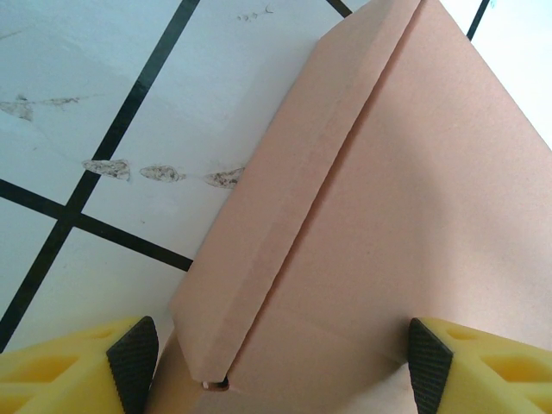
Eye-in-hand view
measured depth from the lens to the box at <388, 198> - 3.3in
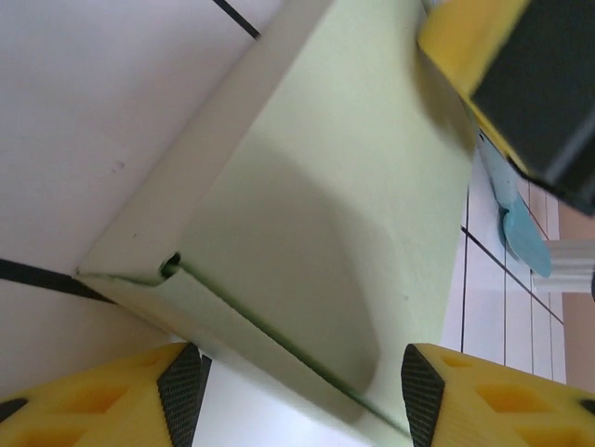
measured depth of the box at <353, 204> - 4.1in
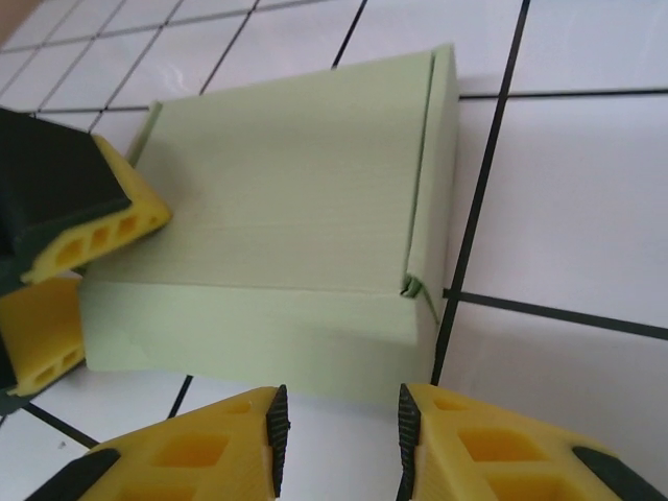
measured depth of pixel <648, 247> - 5.3in
